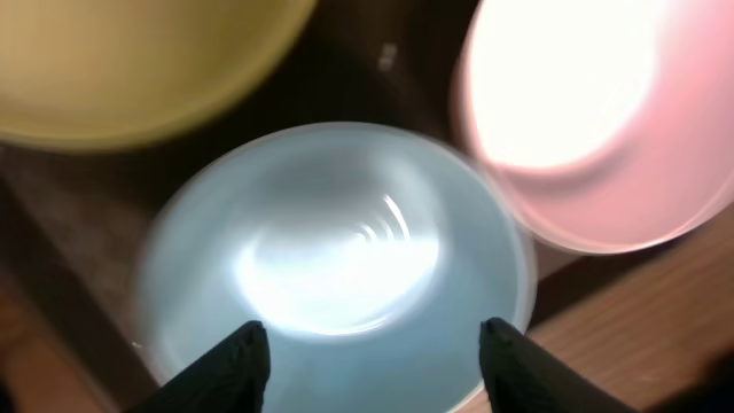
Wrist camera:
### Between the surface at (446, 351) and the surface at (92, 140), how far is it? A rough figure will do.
About 0.16 metres, straight-line.

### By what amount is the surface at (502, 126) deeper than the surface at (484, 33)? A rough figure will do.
My estimate is 0.03 metres.

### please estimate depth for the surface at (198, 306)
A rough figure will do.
Roughly 0.14 metres from the viewpoint.

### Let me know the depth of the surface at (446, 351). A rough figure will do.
The camera is 0.15 metres from the surface at (446, 351).

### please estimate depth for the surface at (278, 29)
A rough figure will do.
I'd say 0.15 metres.

